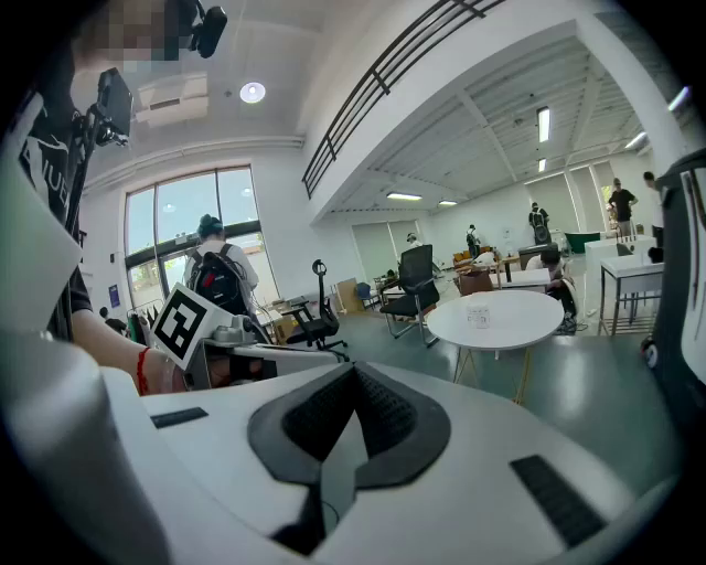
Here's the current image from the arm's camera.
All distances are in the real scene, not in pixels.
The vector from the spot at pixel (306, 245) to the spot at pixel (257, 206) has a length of 1.56 metres.
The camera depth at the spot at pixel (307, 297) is 3.64 metres.
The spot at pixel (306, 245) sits 4.10 metres from the camera.
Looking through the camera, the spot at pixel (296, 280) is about 3.92 metres away.
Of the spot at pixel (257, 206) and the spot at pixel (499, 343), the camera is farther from the spot at pixel (257, 206).
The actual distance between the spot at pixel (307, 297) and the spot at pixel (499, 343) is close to 3.61 metres.
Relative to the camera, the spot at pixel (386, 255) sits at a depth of 5.49 metres.
